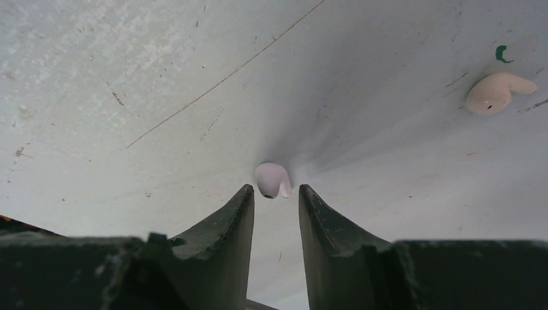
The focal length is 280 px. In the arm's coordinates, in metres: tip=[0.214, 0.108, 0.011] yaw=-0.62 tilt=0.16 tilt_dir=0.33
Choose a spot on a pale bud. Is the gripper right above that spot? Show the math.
Pale bud: at (271, 178)
Where the gripper would land: (274, 187)
Gap right in the picture ≈ -0.001 m
Gap up in the picture ≈ 0.005 m
Picture right, in the arm's axes = (cos(yaw), sin(yaw)) = (cos(-0.62), sin(-0.62)) = (0.814, -0.581)
Picture up, in the arm's axes = (-sin(yaw), cos(yaw)) = (0.581, 0.814)
Move = gap right * picture right + gap up * picture up = -0.001 * (0.814, -0.581) + 0.005 * (0.581, 0.814) = (0.002, 0.005) m
Goal = tip + move = (0.214, 0.108) + (0.002, 0.005) = (0.216, 0.113) m
Length of the move = sqrt(0.002^2 + 0.005^2) = 0.005 m
Lined up (within 0.02 m)? 0.005 < 0.02, so yes
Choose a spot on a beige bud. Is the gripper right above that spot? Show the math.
Beige bud: at (498, 93)
Where the gripper would land: (274, 187)
Gap right in the picture ≈ 0.096 m
Gap up in the picture ≈ 0.054 m
Picture right, in the arm's axes = (cos(yaw), sin(yaw)) = (cos(-0.62), sin(-0.62)) = (0.814, -0.581)
Picture up, in the arm's axes = (-sin(yaw), cos(yaw)) = (0.581, 0.814)
Move = gap right * picture right + gap up * picture up = 0.096 * (0.814, -0.581) + 0.054 * (0.581, 0.814) = (0.110, -0.012) m
Goal = tip + move = (0.214, 0.108) + (0.110, -0.012) = (0.324, 0.096) m
Length of the move = sqrt(0.110^2 + (-0.012)^2) = 0.111 m
Lined up (within 0.02 m)? 0.111 >= 0.02, so no
